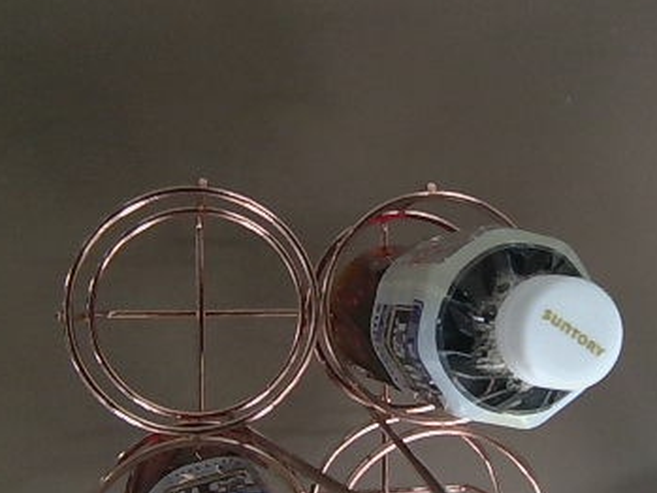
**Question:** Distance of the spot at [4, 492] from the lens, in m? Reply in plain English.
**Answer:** The camera sees the spot at [4, 492] at a depth of 0.470 meters.

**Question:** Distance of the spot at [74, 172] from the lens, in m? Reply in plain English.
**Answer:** The camera sees the spot at [74, 172] at a depth of 0.492 meters.

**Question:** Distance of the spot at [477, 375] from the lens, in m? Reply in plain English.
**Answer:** The camera sees the spot at [477, 375] at a depth of 0.261 meters.

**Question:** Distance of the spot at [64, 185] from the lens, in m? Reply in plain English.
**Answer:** The camera sees the spot at [64, 185] at a depth of 0.491 meters.

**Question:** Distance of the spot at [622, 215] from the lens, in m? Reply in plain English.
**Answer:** The camera sees the spot at [622, 215] at a depth of 0.515 meters.

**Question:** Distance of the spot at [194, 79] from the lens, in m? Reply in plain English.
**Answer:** The camera sees the spot at [194, 79] at a depth of 0.502 meters.

